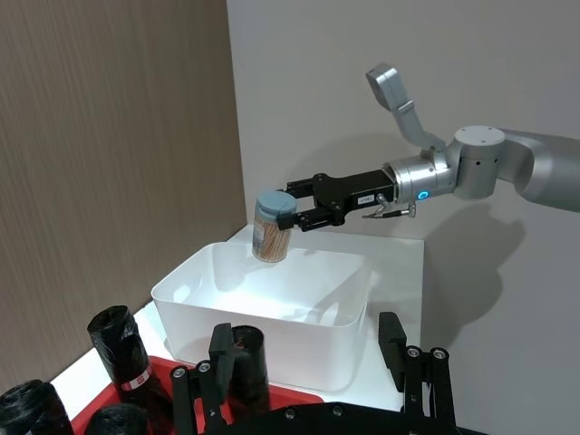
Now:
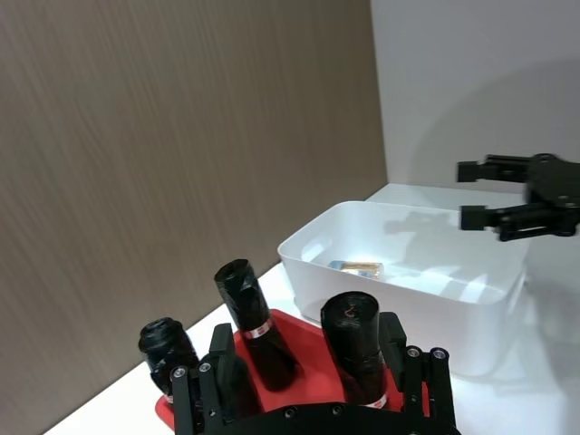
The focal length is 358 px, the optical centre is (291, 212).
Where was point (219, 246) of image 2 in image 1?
[77, 294]
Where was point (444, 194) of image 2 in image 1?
[298, 234]
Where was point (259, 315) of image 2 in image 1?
[139, 363]
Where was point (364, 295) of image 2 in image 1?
[249, 328]
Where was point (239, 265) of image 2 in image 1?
[117, 313]
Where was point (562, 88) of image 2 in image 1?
[380, 153]
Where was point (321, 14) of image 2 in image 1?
[190, 66]
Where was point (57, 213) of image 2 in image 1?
out of view
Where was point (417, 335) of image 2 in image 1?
[288, 362]
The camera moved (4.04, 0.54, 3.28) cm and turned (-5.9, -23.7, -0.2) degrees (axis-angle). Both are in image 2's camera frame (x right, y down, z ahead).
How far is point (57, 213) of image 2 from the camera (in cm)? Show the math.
Same point in image 1: out of view, so can't triangulate
Estimated depth ≈ 42.3 cm
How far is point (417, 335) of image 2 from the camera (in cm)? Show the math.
Same point in image 1: (288, 362)
Lens distortion: small
Corrected for the turn = (288, 362) rotated by (5.9, 23.7, 0.2) degrees = (441, 331)
Parallax in x = 441 − 417 = 24 px
Pixels from centre = 441 − 291 = 150 px
Depth = (focal length × move right − pixels from centre × move ahead) / parallax = (358 × 4.04 − 150 × 3.28) / 24 = (1446.32 − 492) / 24 = 954.32 / 24 = 39.8 cm
